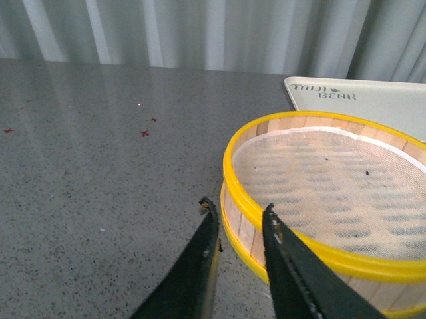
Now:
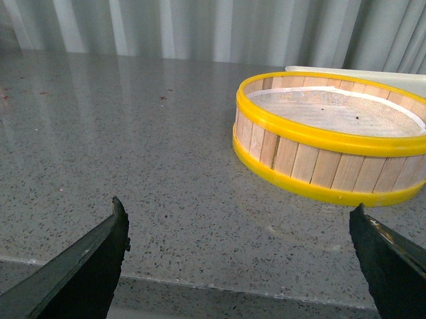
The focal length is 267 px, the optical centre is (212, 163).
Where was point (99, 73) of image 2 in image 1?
[77, 93]
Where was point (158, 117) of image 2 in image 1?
[137, 166]
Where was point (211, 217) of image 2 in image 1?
out of view
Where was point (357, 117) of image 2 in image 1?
[367, 173]
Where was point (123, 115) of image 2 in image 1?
[97, 165]
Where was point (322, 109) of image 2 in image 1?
[326, 159]
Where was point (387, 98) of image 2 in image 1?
[403, 148]
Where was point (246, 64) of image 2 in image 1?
[241, 72]
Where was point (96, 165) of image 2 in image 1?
[55, 259]
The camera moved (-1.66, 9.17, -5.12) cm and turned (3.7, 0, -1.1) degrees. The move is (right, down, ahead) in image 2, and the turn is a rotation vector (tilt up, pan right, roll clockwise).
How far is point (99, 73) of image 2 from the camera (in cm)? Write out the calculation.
In image 1: (77, 93)
Lens distortion: small
Without the rotation = (77, 93) rotated by (-3.7, 0, 1.1) degrees = (80, 109)
Shift in y = 109 - 73 = 36 px
Pixels from centre = 109 - 163 = -54 px
Depth = (focal length × move down - pixels from centre × move ahead) / shift = (267 × 9.17 - (-54) × (-5.12)) / 36 = (2448.39 - 276.48) / 36 = 2171.91 / 36 = 60.3 cm
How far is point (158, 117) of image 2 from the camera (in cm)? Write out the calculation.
In image 1: (137, 166)
Lens distortion: small
Without the rotation = (137, 166) rotated by (-3.7, 0, 1.1) degrees = (137, 182)
Shift in y = 182 - 117 = 65 px
Pixels from centre = 182 - 163 = 19 px
Depth = (focal length × move down - pixels from centre × move ahead) / shift = (267 × 9.17 - 19 × (-5.12)) / 65 = (2448.39 - (-97.28)) / 65 = 2545.67 / 65 = 39.2 cm
